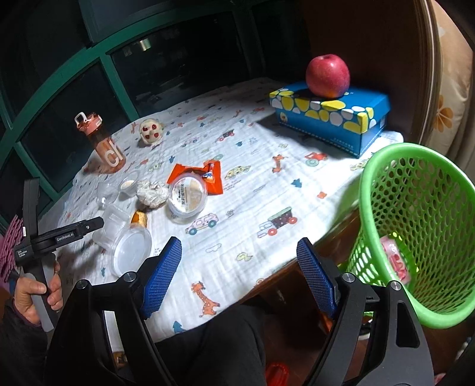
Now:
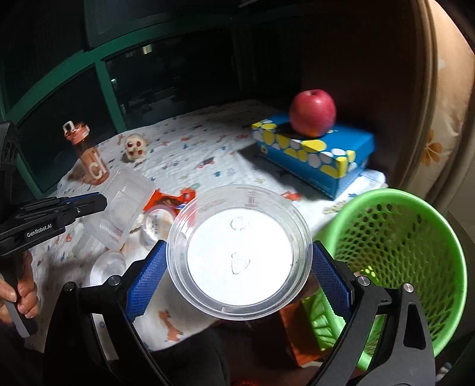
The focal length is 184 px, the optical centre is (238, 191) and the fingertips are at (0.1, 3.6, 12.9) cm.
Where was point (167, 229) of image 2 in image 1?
[195, 197]
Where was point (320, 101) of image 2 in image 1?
[334, 63]
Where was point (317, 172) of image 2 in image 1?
[339, 130]
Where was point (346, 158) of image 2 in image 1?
[366, 114]
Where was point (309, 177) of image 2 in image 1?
[332, 137]
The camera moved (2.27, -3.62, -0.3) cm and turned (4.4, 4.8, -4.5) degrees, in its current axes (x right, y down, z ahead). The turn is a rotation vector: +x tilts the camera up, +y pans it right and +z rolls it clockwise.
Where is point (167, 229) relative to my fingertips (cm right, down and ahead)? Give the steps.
Match in image 1: (195, 197)
Lens distortion: too large to triangulate
Depth ≈ 26.7 cm
Right of the camera ≈ -11.2 cm
Down from the camera ≈ 5.9 cm
From the fingertips = (right, down, depth) - fingertips = (-11.2, 5.9, 26.7) - (0.1, 3.6, 12.9) = (-11.3, 2.3, 13.8) cm
If I closed now, would that point be between the fingertips? no
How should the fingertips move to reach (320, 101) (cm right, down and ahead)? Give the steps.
Match in image 1: (334, 63)
Lens distortion: too large to triangulate
Depth ≈ 25.2 cm
Right of the camera ≈ 13.3 cm
Down from the camera ≈ -14.8 cm
From the fingertips = (right, down, depth) - fingertips = (13.3, -14.8, 25.2) - (0.1, 3.6, 12.9) = (13.2, -18.4, 12.3) cm
If I closed now, would that point be between the fingertips? no
